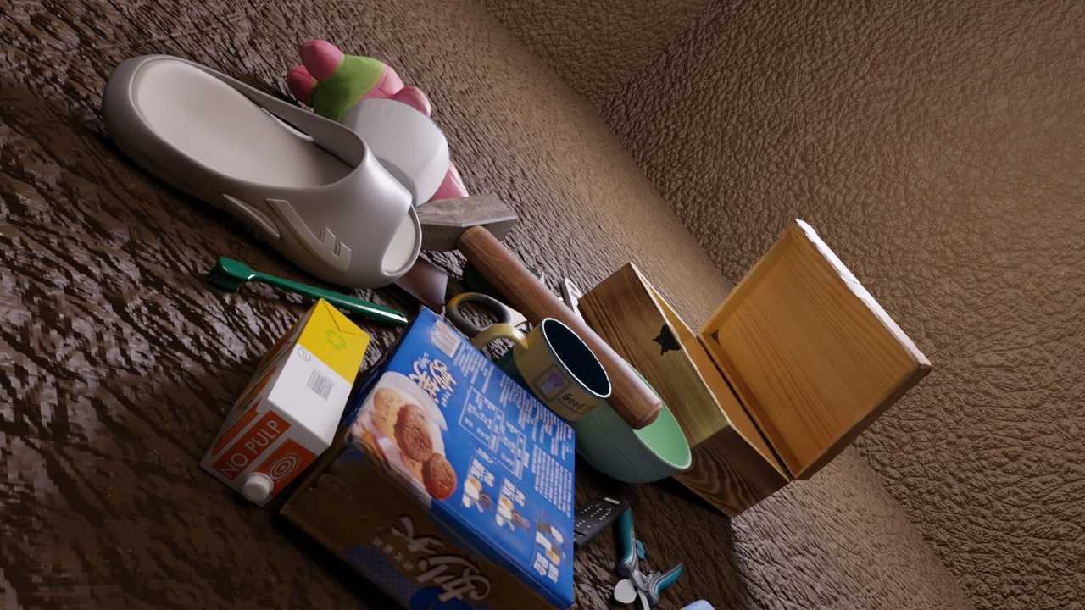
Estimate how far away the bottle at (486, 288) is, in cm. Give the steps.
Edges: (461, 274), (545, 281)
Actual size across the line of sight ~ 9.7 cm
Size in the image = sqrt((545 - 461)**2 + (281 - 274)**2) = 84 px
Focal length ~ 780 px
Depth = focal length * actual size / size in the image = 780 * 9.7 / 84 = 90.1 cm
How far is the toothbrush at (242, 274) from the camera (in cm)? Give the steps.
Edges: (212, 268), (404, 326)
Actual size across the line of sight ~ 15.1 cm
Size in the image = sqrt((404 - 212)**2 + (326 - 268)**2) = 201 px
Depth = focal length * actual size / size in the image = 780 * 15.1 / 201 = 58.6 cm
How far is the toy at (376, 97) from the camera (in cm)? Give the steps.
Edges: (299, 46), (468, 194)
Actual size across the line of sight ~ 23.6 cm
Size in the image = sqrt((468 - 299)**2 + (194 - 46)**2) = 225 px
Depth = focal length * actual size / size in the image = 780 * 23.6 / 225 = 81.8 cm
